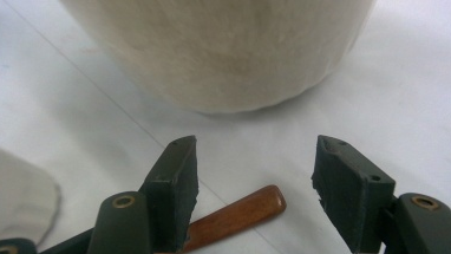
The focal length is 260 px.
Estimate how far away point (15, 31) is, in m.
0.26
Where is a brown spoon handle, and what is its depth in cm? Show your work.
Position in the image: (262, 204)
Edge pixels: (212, 214), (223, 237)
Size in pixels = sqrt((223 - 212)^2 + (237 - 214)^2) = 25 px
Actual size ≈ 1.3 cm
Depth = focal length * actual size / size in pixels = 260 * 1.3 / 25 = 13.5 cm
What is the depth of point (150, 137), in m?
0.17
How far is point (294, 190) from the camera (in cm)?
13.9
